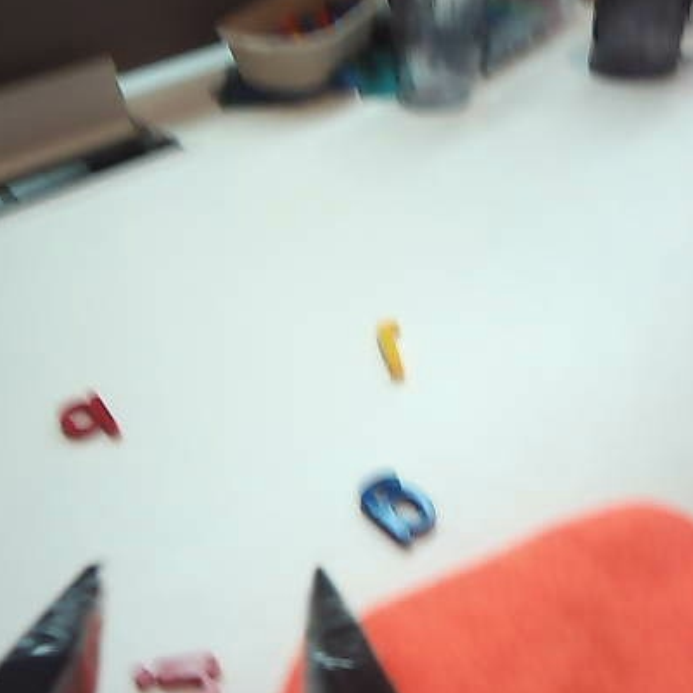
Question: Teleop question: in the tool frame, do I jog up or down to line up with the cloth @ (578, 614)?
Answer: down

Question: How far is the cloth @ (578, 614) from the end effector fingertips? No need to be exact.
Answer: about 204 millimetres

